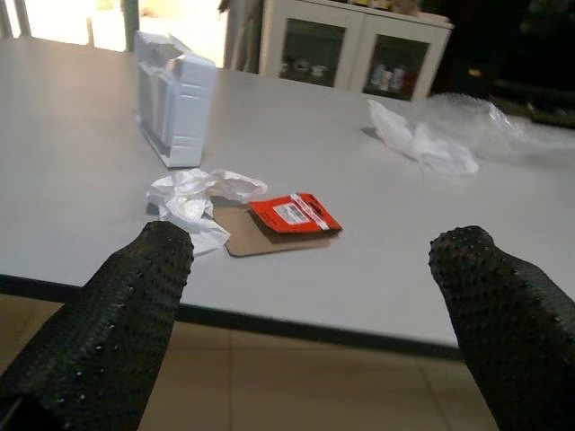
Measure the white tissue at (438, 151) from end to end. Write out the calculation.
Physical size ≈ 16.1 cm
Opposite edges: (371, 118), (477, 171)
Apparent size = sqrt((477 - 371)^2 + (171 - 118)^2) = 119 px
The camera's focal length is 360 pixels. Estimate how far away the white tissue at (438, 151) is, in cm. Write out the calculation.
Distance = focal length * physical size / apparent size = 360 * 16.1 / 119 = 48.7 cm
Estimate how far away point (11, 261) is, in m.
0.210
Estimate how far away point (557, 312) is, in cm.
6.2
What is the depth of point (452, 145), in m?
0.478
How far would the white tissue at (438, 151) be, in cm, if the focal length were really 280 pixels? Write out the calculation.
Distance = focal length * physical size / apparent size = 280 * 16.1 / 119 = 37.9 cm
